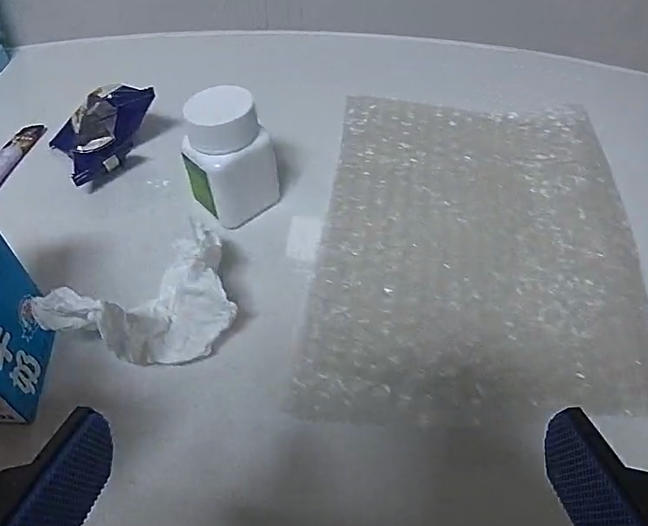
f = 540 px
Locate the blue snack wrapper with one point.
<102, 126>
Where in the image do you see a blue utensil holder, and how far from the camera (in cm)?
I can't answer that: there isn't a blue utensil holder in the photo.
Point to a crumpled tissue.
<168, 314>
